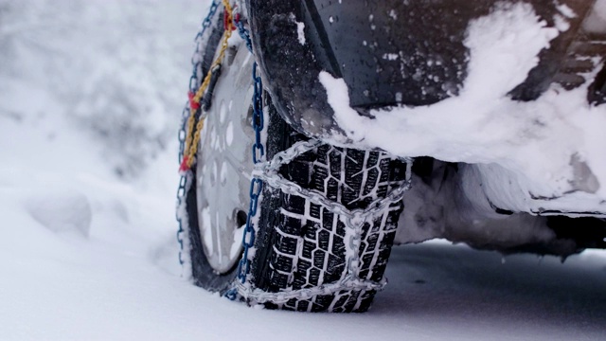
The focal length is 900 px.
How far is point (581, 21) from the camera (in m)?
1.04
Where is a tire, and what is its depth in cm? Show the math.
Location: (286, 215)
Edge pixels: (201, 56), (374, 295)
Span in pixels = sqrt((374 - 201)^2 + (295 - 56)^2) = 295 px
Actual span: about 47.5 cm
Depth = focal length * actual span / span in pixels = 900 * 47.5 / 295 = 144.9 cm
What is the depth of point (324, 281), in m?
1.47
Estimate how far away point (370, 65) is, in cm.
113.6
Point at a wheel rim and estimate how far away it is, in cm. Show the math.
Location: (225, 163)
Edge pixels: (218, 273), (237, 45)
Span in pixels = sqrt((237 - 218)^2 + (273 - 45)^2) = 229 px
Actual span: about 44.0 cm
Depth = focal length * actual span / span in pixels = 900 * 44.0 / 229 = 172.9 cm
